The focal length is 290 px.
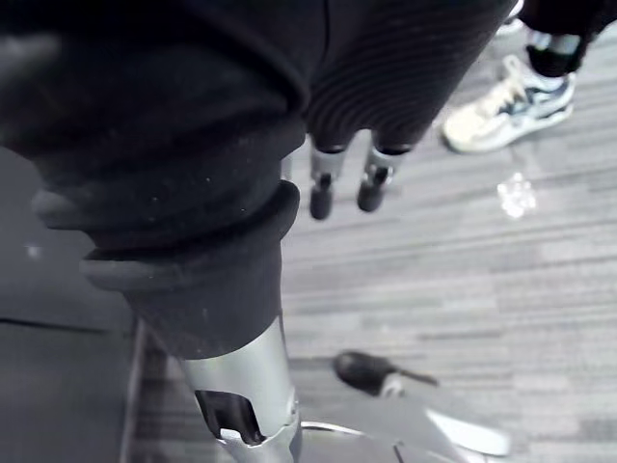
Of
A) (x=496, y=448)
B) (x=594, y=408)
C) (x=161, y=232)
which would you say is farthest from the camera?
(x=594, y=408)

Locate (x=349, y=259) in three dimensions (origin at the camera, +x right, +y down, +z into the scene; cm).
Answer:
(9.9, 3.7, 59.9)

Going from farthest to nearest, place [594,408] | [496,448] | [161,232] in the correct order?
[594,408] → [496,448] → [161,232]

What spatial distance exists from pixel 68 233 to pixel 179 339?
0.38 meters

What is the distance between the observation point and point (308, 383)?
1.838 feet

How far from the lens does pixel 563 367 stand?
17.74 inches

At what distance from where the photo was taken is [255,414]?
3.65 inches

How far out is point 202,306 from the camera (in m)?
0.07

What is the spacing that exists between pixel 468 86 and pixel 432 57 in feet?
2.36

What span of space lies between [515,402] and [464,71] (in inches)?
22.33

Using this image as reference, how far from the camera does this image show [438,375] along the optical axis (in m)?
0.50

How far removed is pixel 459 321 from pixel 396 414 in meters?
0.30

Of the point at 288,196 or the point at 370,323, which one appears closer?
the point at 288,196

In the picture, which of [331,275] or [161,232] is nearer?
[161,232]

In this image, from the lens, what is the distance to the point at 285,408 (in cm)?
9.8

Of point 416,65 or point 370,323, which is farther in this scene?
point 370,323

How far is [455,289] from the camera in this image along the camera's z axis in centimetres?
52.6

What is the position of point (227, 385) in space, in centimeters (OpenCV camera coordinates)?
(-2.2, 4.2, 8.6)

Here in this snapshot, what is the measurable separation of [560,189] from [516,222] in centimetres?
9.6

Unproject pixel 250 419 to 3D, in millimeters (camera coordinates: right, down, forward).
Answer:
(-16, 57, 93)

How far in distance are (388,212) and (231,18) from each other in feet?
1.94

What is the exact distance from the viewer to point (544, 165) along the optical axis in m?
0.54

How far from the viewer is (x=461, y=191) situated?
0.57m
